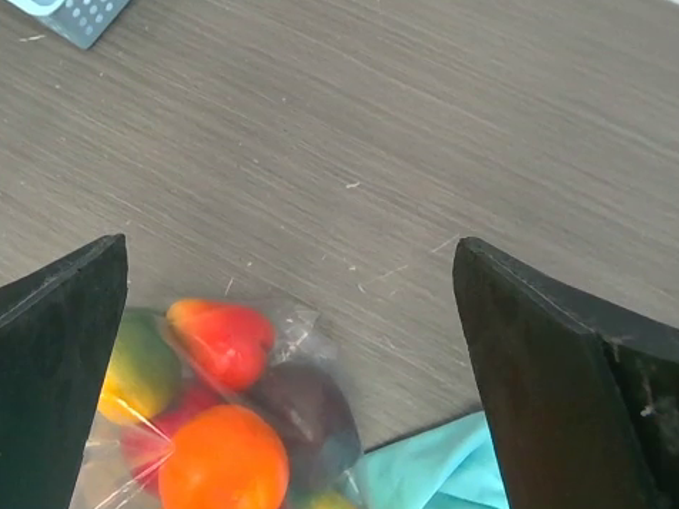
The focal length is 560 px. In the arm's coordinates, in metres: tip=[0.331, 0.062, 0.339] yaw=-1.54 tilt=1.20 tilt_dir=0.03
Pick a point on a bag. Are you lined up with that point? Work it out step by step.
Bag: at (226, 419)
Where the gripper would land if it went straight down: (299, 328)
Gap right in the image: about -0.043 m
Gap up in the image: about -0.061 m
Image right, in the arm's axes = (cos(yaw), sin(yaw)) = (cos(-1.54), sin(-1.54)) = (0.031, -1.000)
Image up, in the arm's axes = (-sin(yaw), cos(yaw)) = (1.000, 0.031)
Move = gap right * image right + gap up * image up = -0.043 * (0.031, -1.000) + (-0.061) * (1.000, 0.031) = (-0.062, 0.041) m
New position = tip + move = (0.331, 0.062) + (-0.062, 0.041) = (0.269, 0.103) m
Distance to move = sqrt((-0.062)^2 + 0.041^2) = 0.074 m
Lined up (within 0.02 m)? 0.074 >= 0.02, so no
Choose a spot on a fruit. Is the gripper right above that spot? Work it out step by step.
Fruit: at (228, 338)
Where the gripper would land if it went straight down: (299, 328)
Gap right in the image: about -0.048 m
Gap up in the image: about -0.012 m
Image right, in the arm's axes = (cos(yaw), sin(yaw)) = (cos(-1.54), sin(-1.54)) = (0.031, -1.000)
Image up, in the arm's axes = (-sin(yaw), cos(yaw)) = (1.000, 0.031)
Move = gap right * image right + gap up * image up = -0.048 * (0.031, -1.000) + (-0.012) * (1.000, 0.031) = (-0.013, 0.048) m
New position = tip + move = (0.331, 0.062) + (-0.013, 0.048) = (0.318, 0.110) m
Distance to move = sqrt((-0.013)^2 + 0.048^2) = 0.050 m
Lined up (within 0.02 m)? 0.050 >= 0.02, so no
